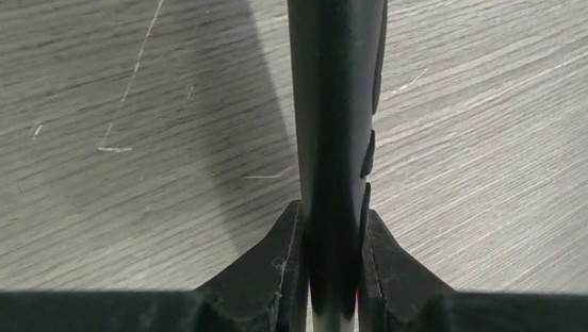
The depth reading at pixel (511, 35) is 7.2 inches.
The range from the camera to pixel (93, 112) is 5.0 inches.
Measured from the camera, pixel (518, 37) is 7.3 inches away.
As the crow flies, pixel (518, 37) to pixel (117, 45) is 6.1 inches.
